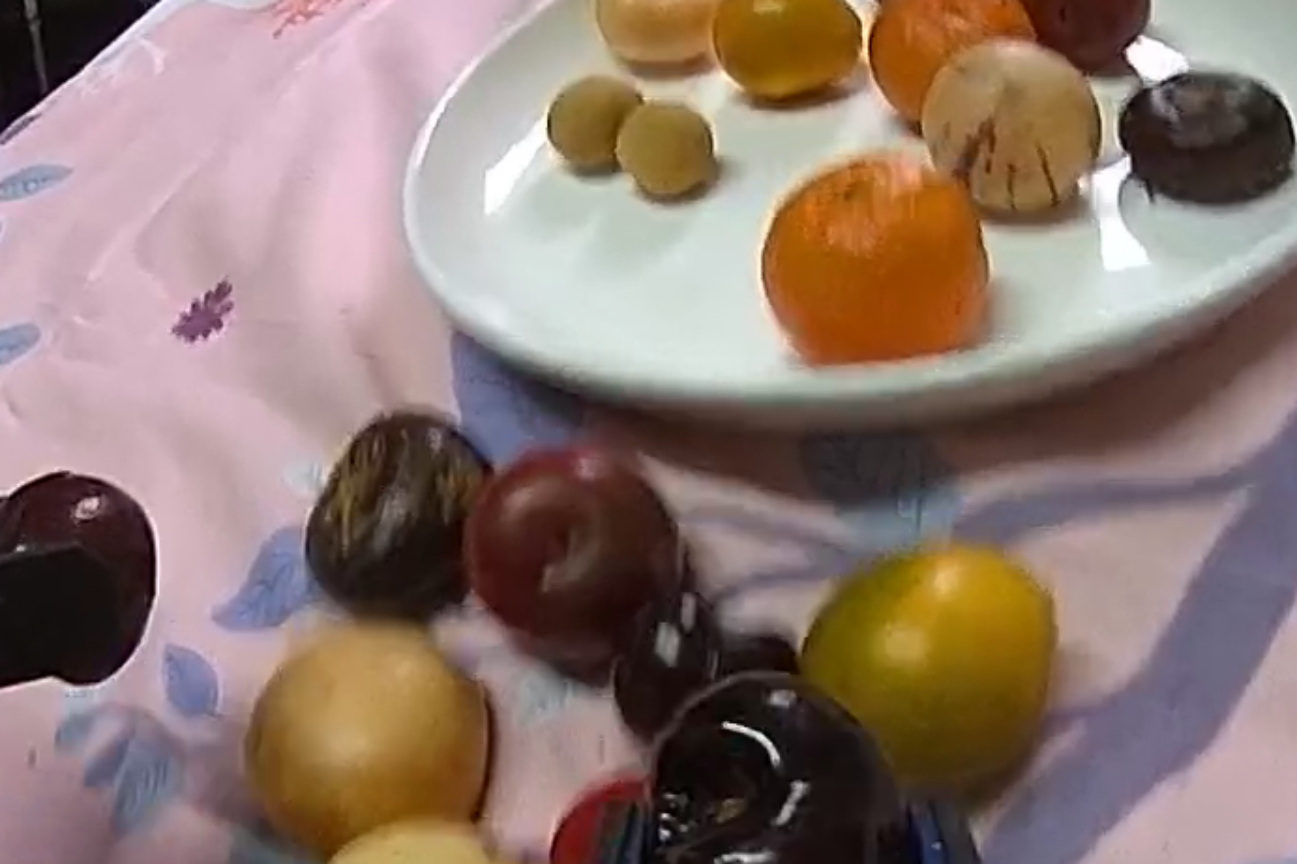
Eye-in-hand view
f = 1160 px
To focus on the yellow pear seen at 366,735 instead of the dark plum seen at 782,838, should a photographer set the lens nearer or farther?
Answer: Farther.
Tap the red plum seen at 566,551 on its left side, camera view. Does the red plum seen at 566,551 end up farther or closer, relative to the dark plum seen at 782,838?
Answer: Closer.
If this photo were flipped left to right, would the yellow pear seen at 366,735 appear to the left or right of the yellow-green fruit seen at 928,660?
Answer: Right.
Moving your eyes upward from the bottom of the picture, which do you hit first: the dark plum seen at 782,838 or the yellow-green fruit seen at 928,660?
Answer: The dark plum.
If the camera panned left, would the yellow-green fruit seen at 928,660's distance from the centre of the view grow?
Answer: Yes.
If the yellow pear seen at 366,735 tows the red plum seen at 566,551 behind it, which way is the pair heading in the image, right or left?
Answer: Left.
